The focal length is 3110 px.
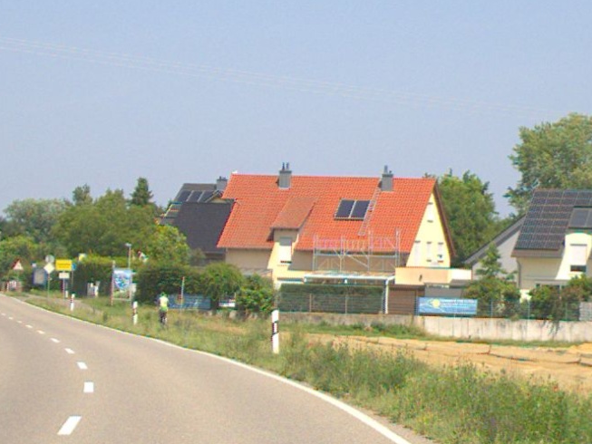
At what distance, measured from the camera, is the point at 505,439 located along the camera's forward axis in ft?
85.0

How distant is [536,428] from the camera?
26007 mm

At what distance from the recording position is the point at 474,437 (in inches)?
1112

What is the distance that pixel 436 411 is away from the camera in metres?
33.2
